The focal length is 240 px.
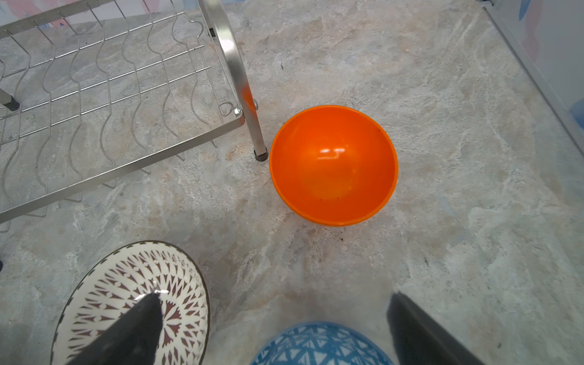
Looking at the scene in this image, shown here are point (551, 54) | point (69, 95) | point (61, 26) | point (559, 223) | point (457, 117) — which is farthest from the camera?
point (61, 26)

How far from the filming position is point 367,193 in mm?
222

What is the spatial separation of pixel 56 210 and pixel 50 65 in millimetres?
252

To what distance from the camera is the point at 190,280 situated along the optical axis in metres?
0.21

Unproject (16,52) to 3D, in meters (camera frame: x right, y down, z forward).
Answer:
(-0.469, -0.206, 0.370)

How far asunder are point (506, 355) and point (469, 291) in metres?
0.05

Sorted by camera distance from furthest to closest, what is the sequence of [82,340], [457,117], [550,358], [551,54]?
[551,54] → [457,117] → [550,358] → [82,340]

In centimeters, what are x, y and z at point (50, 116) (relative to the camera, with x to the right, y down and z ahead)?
(-34.5, -8.7, 31.7)

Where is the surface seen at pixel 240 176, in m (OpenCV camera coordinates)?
(-0.062, -0.007, 0.278)

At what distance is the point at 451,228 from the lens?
25.0cm

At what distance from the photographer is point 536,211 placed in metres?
0.26

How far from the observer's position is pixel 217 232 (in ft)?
0.84

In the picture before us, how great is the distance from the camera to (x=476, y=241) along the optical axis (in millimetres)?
245

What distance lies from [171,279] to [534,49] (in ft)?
1.88

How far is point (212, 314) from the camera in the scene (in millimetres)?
228

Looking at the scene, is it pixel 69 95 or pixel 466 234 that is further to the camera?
pixel 69 95

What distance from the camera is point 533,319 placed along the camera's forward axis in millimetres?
222

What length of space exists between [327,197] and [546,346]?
207 millimetres

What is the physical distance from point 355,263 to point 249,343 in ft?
0.39

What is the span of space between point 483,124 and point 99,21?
1.997ft

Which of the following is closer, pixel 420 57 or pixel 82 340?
pixel 82 340

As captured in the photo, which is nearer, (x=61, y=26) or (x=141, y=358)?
(x=141, y=358)

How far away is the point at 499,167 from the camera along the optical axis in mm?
274
